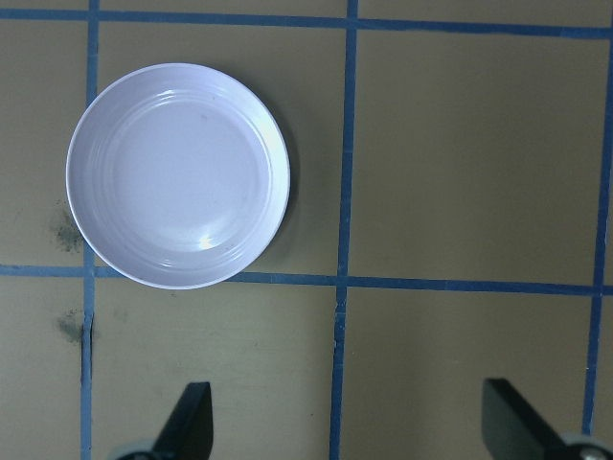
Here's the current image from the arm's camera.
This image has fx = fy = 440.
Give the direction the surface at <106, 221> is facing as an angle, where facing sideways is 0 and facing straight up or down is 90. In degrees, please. 56
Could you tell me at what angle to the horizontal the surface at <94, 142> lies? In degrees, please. 36
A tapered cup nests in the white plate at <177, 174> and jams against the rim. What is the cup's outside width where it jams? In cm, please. 19
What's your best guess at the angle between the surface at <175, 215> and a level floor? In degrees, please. 1
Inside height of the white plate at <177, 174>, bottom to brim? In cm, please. 2
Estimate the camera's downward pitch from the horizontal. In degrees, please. 87
